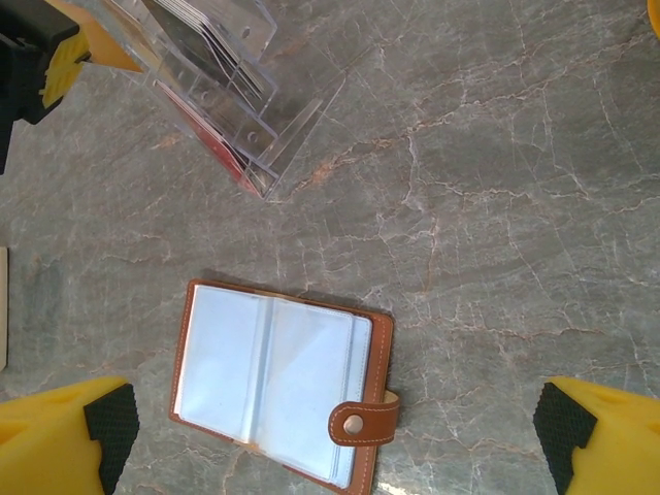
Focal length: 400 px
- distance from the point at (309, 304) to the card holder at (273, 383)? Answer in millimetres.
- 55 millimetres
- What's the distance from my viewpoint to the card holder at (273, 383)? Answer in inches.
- 9.9 inches
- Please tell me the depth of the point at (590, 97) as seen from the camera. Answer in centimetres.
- 18.9 centimetres
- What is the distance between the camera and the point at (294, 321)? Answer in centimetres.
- 25.0 centimetres
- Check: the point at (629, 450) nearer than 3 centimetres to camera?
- No
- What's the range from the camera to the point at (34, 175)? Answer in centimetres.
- 46.9 centimetres
